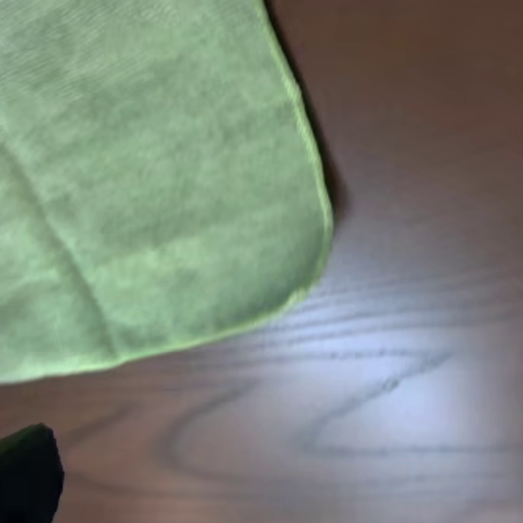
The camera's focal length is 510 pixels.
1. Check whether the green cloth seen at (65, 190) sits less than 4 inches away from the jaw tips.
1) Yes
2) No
2)
